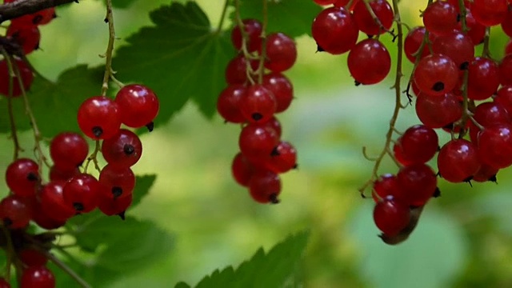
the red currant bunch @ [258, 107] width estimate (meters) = 0.016
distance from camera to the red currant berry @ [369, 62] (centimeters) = 20.5
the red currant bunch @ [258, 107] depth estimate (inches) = 8.7
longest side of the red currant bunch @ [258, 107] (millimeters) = 40
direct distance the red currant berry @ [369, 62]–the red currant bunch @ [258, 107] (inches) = 1.1
